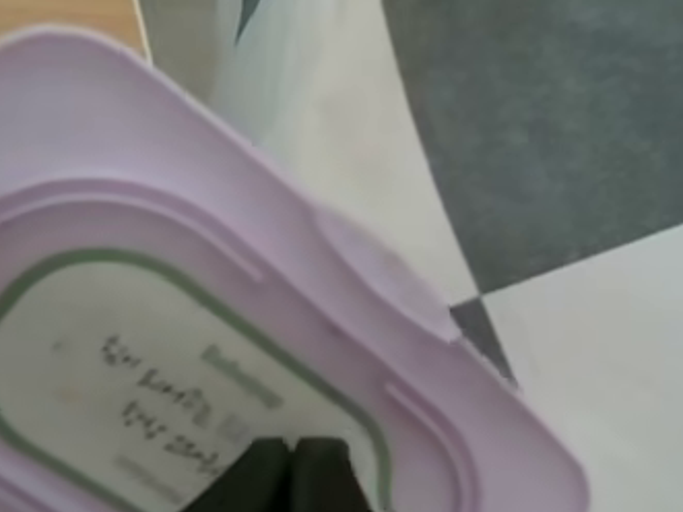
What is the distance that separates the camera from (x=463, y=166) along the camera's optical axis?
0.520ft

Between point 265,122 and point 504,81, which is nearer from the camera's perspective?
point 504,81

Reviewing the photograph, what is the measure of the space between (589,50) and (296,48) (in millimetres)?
84

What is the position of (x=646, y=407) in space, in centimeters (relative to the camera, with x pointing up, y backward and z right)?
(-2.6, -13.3, 5.2)

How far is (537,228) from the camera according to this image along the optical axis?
14.7 cm

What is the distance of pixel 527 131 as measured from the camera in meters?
0.15

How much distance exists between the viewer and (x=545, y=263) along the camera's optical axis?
0.15m

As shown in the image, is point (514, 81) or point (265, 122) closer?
point (514, 81)

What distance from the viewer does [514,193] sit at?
5.89 inches

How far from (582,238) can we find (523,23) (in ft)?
0.14

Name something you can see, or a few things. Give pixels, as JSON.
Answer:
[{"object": "raised lid", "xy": [139, 288]}]

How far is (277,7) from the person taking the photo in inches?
8.20

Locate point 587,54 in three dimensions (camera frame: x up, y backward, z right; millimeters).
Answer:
(35, -137, 43)

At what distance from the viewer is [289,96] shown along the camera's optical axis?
0.655 ft

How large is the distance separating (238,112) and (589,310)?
11.5 cm

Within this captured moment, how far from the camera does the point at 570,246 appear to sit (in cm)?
14.2

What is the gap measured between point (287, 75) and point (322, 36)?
0.01 metres
